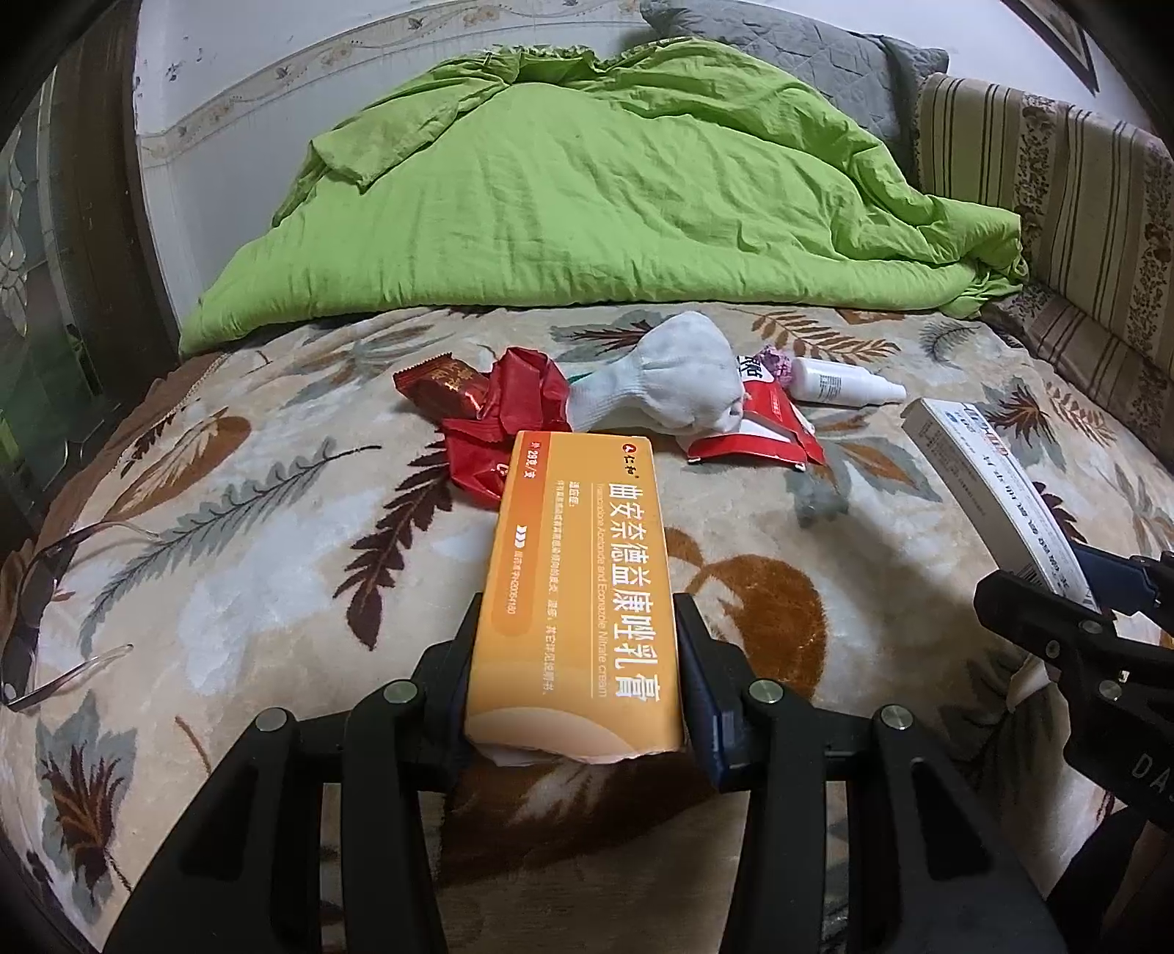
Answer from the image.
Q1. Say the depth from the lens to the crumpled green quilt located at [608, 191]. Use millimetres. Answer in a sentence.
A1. From the lens, the crumpled green quilt located at [608, 191] is about 457 mm away.

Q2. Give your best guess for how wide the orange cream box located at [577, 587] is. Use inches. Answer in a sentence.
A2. The estimated width of the orange cream box located at [577, 587] is 1.7 in.

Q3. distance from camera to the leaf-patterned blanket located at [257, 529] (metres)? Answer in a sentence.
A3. The leaf-patterned blanket located at [257, 529] lies at roughly 0.195 m from the camera.

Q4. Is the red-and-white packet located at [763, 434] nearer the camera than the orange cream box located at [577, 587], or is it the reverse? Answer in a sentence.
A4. For the red-and-white packet located at [763, 434] versus the orange cream box located at [577, 587], closer to the camera is the orange cream box.

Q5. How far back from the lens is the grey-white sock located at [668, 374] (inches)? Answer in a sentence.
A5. Looking through the camera, the grey-white sock located at [668, 374] is about 8.2 in away.

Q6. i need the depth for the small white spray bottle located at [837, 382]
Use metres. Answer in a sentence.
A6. In this image, the depth of the small white spray bottle located at [837, 382] is roughly 0.261 m.

